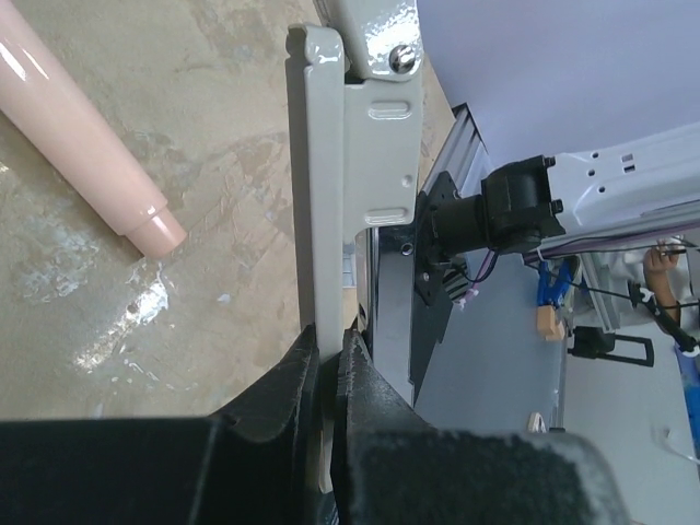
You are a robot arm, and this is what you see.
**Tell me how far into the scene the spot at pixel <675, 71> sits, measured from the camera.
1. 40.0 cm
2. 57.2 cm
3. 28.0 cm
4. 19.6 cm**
2.

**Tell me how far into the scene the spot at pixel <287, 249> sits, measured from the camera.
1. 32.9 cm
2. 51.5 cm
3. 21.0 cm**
1.

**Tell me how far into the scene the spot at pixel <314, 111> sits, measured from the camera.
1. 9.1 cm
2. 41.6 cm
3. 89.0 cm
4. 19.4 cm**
1.

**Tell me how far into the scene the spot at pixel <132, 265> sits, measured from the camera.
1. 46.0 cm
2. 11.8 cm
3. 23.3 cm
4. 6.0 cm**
3.

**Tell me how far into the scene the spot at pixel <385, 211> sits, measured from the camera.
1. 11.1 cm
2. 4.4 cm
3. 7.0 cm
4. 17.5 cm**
1.

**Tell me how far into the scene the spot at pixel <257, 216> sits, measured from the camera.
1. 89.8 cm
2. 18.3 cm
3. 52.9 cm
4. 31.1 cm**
4.

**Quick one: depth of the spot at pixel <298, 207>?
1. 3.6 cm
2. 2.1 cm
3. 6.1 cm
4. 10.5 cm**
4.

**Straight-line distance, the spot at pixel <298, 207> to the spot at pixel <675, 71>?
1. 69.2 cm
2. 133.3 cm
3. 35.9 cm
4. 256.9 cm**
1.

